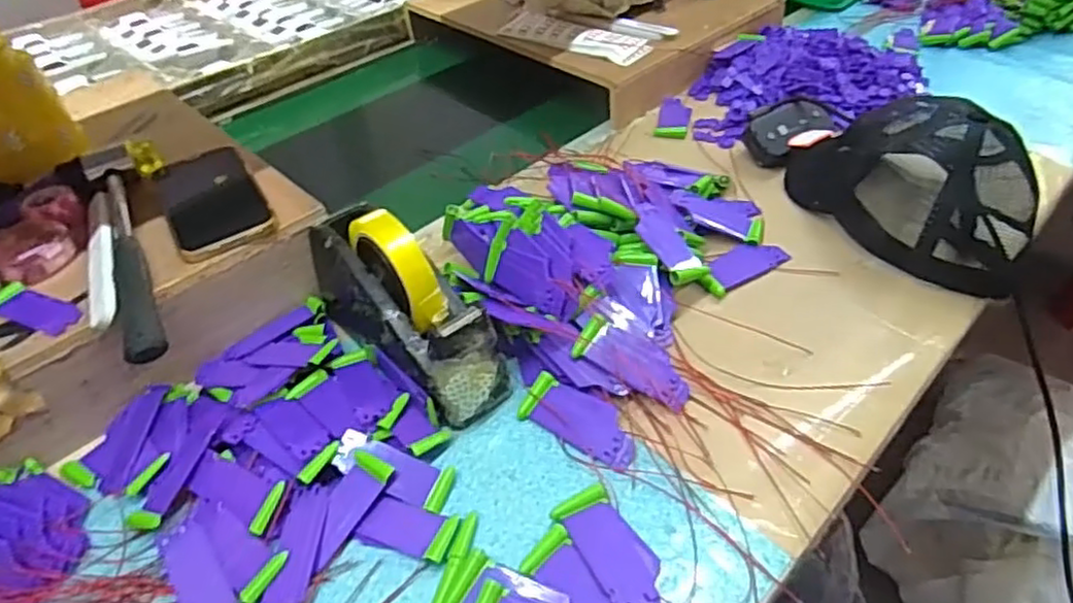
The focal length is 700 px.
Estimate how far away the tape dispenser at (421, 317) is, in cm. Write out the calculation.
Edge pixels: (321, 221), (492, 410)
Actual size ~ 19.2 cm
Size in the image = sqrt((492 - 321)**2 + (410 - 221)**2) = 255 px
Depth = focal length * actual size / size in the image = 700 * 19.2 / 255 = 52.7 cm
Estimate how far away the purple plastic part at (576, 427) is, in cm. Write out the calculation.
Edge pixels: (526, 394), (634, 455)
Actual size ~ 8.7 cm
Size in the image = sqrt((634 - 526)**2 + (455 - 394)**2) = 124 px
Depth = focal length * actual size / size in the image = 700 * 8.7 / 124 = 49.1 cm
